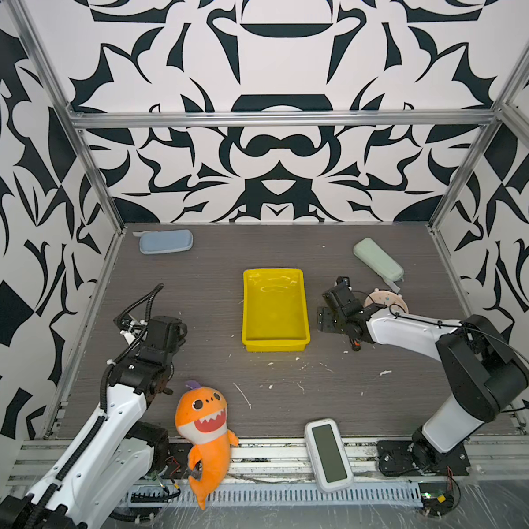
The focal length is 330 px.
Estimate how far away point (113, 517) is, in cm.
68.0
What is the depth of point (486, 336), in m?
0.494
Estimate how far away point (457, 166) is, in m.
1.099
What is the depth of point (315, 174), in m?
1.126
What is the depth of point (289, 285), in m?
1.053
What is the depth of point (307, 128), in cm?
100.4
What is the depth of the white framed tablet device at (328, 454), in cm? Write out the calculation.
Real span ≈ 8.3 cm
Endpoints: (309, 460), (346, 449)
Apparent span = √((346 - 309)² + (460 - 449)²) = 39 px
Distance from the camera = focal length × real span / apparent span = 330 × 8.3 / 39 = 70.2 cm
